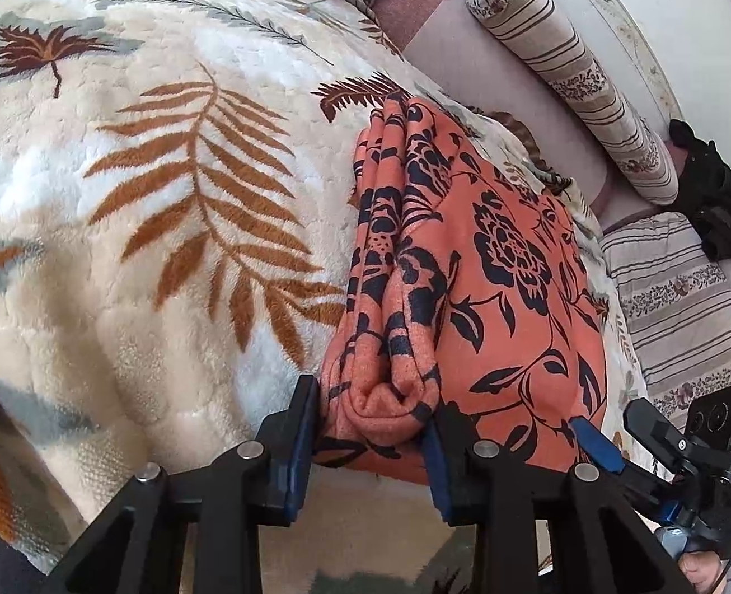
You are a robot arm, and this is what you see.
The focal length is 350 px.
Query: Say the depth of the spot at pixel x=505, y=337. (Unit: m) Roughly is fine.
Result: Somewhere near 0.16 meters.
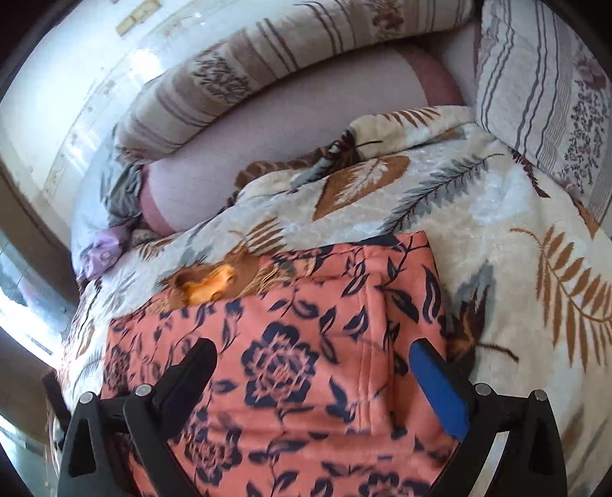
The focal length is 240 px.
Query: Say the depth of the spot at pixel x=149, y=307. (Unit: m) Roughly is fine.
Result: Somewhere near 0.32 meters.
